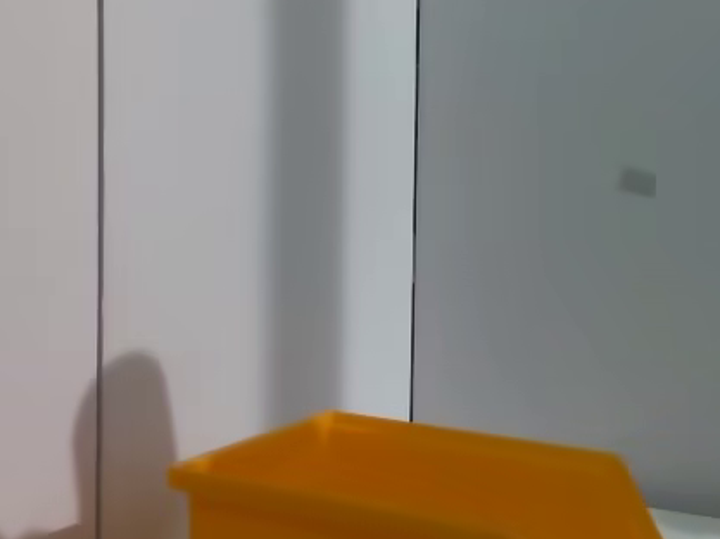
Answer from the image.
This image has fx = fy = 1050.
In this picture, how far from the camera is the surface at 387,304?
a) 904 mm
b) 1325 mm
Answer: a
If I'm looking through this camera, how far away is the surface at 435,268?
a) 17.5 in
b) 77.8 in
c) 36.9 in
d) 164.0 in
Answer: c
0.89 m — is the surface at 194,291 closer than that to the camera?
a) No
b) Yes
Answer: b
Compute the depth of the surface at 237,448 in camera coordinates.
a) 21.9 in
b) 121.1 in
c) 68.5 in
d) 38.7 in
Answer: a
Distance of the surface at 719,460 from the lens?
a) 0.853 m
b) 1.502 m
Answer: a
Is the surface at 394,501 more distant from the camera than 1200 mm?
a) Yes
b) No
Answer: b
